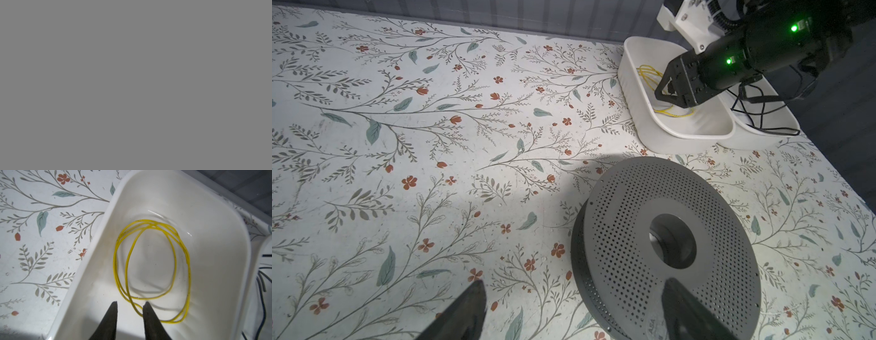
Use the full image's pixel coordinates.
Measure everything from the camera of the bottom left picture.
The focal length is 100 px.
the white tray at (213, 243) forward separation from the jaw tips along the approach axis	6.8 cm
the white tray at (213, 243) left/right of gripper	Right
